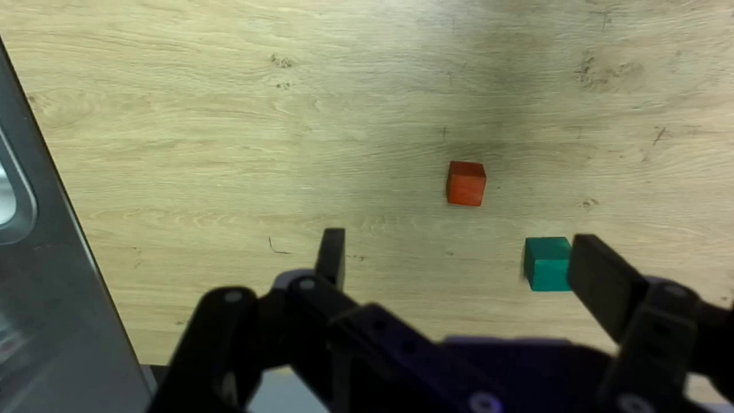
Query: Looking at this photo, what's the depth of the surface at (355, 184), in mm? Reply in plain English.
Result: The surface at (355, 184) sits 537 mm from the camera.
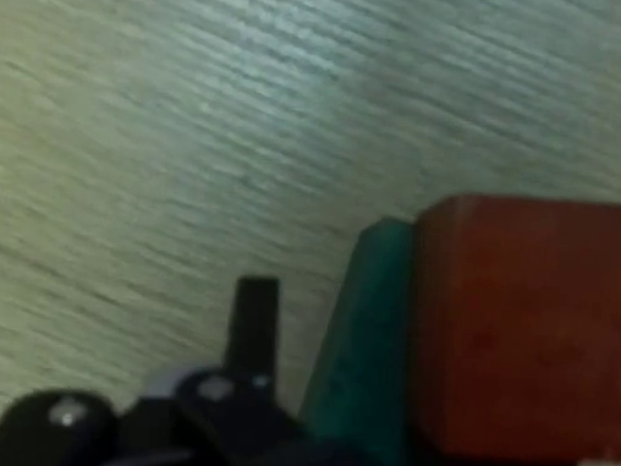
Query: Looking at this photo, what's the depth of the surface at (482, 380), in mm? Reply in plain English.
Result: The surface at (482, 380) sits 155 mm from the camera.
